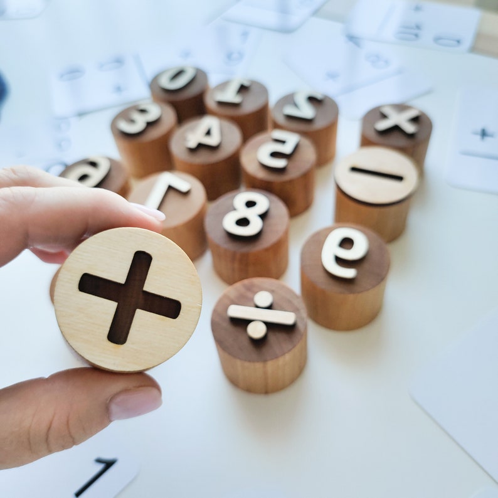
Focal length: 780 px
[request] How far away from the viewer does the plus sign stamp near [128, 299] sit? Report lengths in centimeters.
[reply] 18.2
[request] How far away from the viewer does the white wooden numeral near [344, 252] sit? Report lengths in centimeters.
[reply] 22.7
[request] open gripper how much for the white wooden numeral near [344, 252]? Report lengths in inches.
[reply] 0.6
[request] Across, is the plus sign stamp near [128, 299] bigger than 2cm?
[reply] yes
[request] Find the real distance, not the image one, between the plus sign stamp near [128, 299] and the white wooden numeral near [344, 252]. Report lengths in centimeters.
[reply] 7.2
